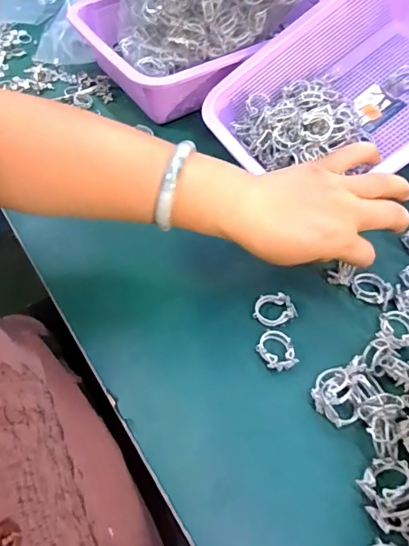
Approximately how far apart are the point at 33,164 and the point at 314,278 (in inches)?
9.95

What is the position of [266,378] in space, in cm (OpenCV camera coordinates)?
(4.4, 7.6, 34.1)

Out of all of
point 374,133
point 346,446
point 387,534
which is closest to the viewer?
point 387,534

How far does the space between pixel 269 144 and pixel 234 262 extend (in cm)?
11.0

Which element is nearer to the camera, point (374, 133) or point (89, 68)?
point (374, 133)

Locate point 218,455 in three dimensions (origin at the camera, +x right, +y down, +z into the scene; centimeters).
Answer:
(0.7, 12.1, 31.3)

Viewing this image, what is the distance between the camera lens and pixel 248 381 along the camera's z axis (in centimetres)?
34.0

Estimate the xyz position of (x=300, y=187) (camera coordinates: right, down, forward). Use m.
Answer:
(0.065, -0.061, 0.303)

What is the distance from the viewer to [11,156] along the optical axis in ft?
0.877

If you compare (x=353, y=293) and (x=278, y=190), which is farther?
(x=353, y=293)

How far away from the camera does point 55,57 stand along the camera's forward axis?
1.753 feet

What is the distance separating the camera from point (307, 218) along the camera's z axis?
30.2cm

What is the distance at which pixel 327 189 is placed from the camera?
0.307 m

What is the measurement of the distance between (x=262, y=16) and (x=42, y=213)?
1.055ft

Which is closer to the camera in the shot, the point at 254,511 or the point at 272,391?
the point at 254,511

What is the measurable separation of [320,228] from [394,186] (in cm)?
6.3

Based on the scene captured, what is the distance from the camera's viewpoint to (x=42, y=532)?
18.9cm

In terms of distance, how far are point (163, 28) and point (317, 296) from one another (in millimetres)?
314

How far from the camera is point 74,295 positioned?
0.376 meters

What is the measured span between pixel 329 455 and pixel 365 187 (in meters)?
0.183

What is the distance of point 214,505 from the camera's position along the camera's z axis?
0.297 m

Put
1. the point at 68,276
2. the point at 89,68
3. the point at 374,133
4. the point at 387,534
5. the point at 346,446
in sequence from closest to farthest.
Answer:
the point at 387,534 → the point at 346,446 → the point at 68,276 → the point at 374,133 → the point at 89,68

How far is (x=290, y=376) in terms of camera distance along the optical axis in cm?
34.4
